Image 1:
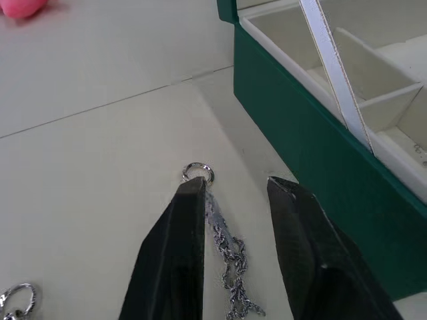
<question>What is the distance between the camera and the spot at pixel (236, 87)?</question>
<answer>0.209 m</answer>
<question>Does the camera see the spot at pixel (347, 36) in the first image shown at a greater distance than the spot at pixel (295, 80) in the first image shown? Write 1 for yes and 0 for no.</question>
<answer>1</answer>
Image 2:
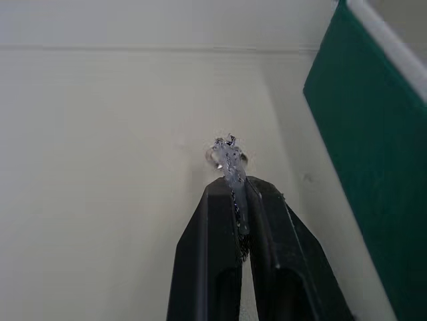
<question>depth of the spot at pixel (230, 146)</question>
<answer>0.115 m</answer>
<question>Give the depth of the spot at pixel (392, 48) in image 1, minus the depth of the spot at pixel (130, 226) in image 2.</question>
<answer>0.105 m</answer>
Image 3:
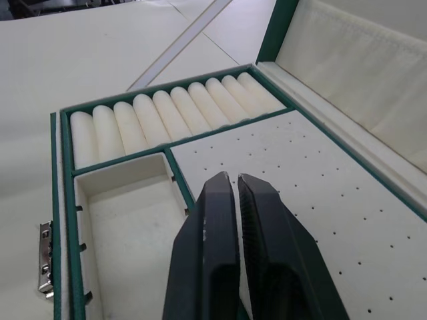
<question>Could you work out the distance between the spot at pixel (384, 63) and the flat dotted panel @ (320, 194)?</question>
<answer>0.096 m</answer>
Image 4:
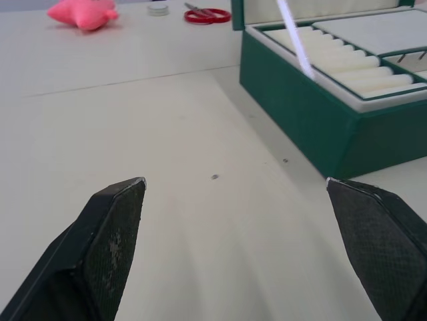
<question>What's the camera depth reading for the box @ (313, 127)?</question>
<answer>0.192 m</answer>
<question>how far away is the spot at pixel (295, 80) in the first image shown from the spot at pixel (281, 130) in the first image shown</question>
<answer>0.034 m</answer>
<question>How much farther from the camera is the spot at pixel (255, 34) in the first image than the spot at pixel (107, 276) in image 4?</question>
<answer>0.095 m</answer>
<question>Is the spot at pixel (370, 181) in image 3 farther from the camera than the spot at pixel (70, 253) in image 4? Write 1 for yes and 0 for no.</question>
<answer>1</answer>
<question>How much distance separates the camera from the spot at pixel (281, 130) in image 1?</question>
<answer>0.162 m</answer>
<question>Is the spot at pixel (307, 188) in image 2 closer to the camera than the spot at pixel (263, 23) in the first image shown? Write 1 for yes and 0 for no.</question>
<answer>1</answer>
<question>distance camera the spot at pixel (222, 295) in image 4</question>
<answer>0.133 m</answer>
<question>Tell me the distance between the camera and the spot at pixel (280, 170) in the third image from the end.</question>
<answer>0.144 m</answer>
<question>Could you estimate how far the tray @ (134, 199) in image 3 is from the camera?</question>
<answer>0.140 m</answer>
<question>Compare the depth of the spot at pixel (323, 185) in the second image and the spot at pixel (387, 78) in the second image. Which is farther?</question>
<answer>The spot at pixel (323, 185) in the second image</answer>
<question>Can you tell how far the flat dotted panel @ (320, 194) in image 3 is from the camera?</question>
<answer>0.128 m</answer>
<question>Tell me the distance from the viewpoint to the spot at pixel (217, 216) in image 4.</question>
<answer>0.170 m</answer>
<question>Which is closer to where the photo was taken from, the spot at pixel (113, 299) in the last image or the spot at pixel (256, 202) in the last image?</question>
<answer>The spot at pixel (113, 299) in the last image</answer>
